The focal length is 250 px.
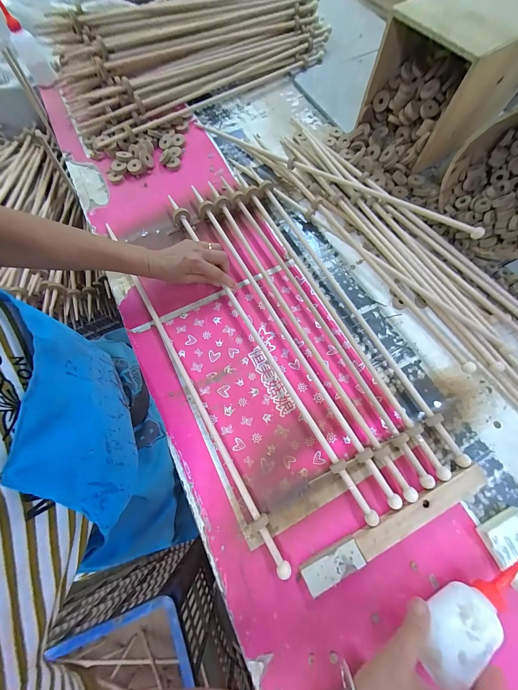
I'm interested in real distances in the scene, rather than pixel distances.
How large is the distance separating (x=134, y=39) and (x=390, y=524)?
1.136 metres

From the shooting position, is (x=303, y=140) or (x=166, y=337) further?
(x=303, y=140)

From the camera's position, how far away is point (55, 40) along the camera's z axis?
641 millimetres

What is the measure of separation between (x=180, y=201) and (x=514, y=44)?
63.9 centimetres

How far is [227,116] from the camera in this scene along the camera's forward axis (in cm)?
67.2

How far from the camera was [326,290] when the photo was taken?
0.485 metres

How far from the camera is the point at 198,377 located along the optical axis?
0.427 meters

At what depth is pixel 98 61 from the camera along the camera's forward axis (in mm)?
583

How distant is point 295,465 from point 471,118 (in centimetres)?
76.5

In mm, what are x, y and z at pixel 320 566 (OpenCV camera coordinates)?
(81, 291, 323)

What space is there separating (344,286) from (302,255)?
10.9 centimetres

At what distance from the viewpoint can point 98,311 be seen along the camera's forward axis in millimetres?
730

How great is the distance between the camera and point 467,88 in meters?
0.427

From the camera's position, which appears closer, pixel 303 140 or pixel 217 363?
pixel 217 363

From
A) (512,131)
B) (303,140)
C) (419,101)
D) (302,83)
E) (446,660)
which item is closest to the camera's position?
(446,660)

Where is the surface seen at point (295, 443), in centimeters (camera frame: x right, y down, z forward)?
(5.8, 15.7, 39.0)

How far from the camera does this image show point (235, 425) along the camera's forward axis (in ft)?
1.314

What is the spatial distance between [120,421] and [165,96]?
2.677 ft

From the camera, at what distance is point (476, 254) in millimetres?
489

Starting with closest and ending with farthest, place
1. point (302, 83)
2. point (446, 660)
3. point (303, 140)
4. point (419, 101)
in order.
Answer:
point (446, 660) → point (419, 101) → point (303, 140) → point (302, 83)

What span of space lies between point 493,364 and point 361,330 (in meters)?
0.206

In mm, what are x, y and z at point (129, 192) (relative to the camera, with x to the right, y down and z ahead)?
(-307, -362, 584)
